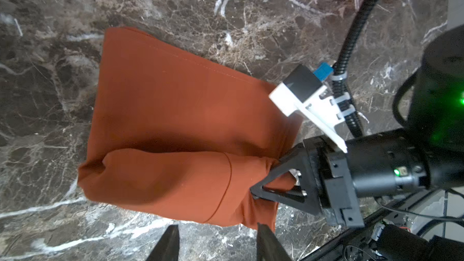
Query: If the hand keeps moving straight where it points, how far until the fingertips are level with the orange cloth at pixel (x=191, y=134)? No need to be exact. Reply in plain English.
Result: Around 12 cm forward.
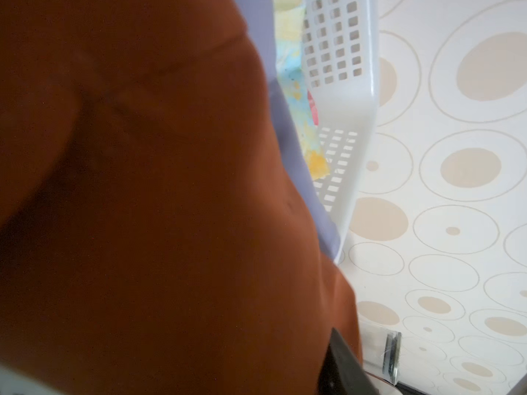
Query: If the hand keeps moving straight where it points, how far until the fingertips are level with the white perforated basket at pixel (x=341, y=65)? No need to be exact. Reply in plain English.
Result: Around 22 cm forward.
